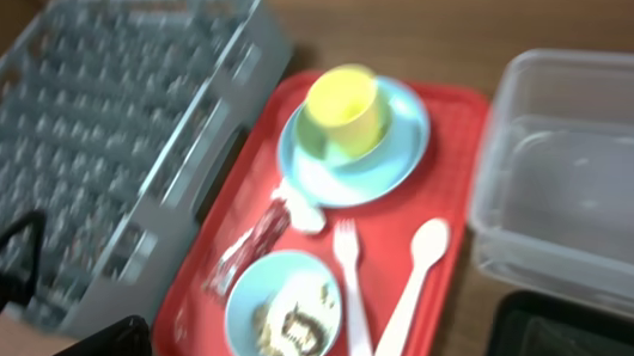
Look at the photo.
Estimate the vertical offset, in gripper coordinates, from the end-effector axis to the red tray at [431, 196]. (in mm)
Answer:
Down 109 mm.
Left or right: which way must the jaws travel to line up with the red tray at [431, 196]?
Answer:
Right.
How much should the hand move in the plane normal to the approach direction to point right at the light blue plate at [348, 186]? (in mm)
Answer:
Right 12 mm, then down 112 mm.
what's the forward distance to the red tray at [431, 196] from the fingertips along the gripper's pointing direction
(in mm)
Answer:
316 mm.
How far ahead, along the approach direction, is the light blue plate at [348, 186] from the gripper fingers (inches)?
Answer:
13.7 in.
